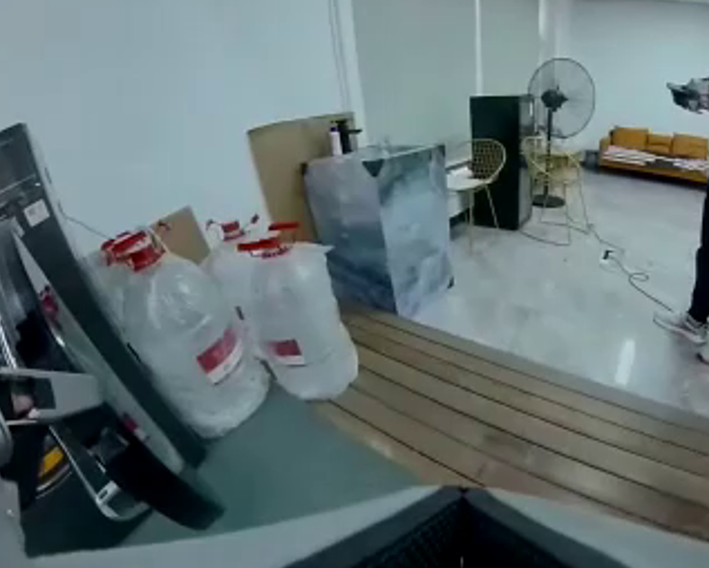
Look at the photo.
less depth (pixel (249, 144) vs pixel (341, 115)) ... pixel (249, 144)
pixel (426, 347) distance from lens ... 1.31 meters
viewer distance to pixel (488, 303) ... 1.72 meters
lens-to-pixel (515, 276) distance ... 1.91 meters
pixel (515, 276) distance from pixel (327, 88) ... 1.51 meters
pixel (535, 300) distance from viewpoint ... 1.64 meters
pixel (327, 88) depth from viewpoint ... 1.73 meters
